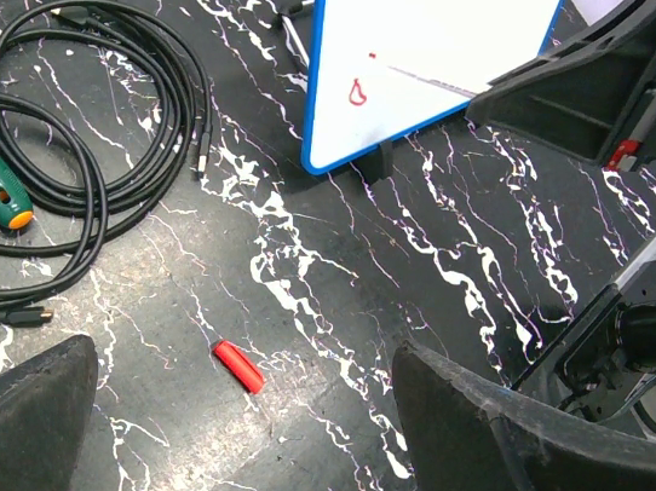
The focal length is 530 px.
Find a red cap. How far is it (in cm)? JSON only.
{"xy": [232, 357], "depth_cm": 35.8}
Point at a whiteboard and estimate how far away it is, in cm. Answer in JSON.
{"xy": [401, 36], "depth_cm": 36.5}
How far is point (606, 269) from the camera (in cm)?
52.6
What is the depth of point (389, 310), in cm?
42.3
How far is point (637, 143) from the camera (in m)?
0.276
